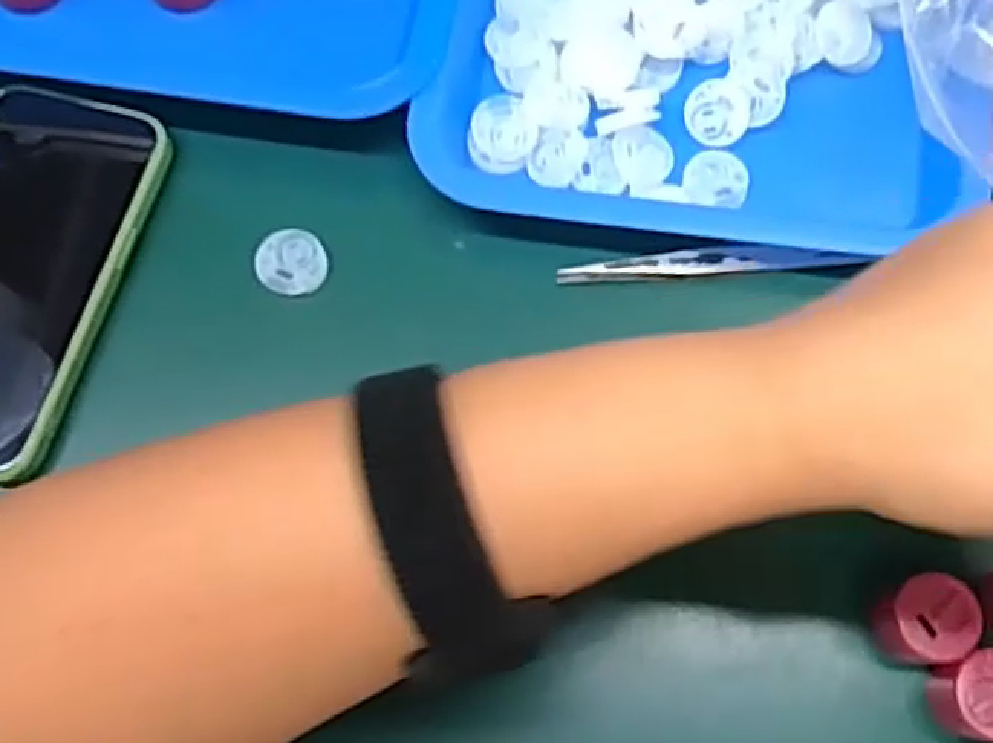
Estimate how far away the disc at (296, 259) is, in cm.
38.9
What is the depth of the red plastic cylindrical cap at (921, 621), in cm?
35.1
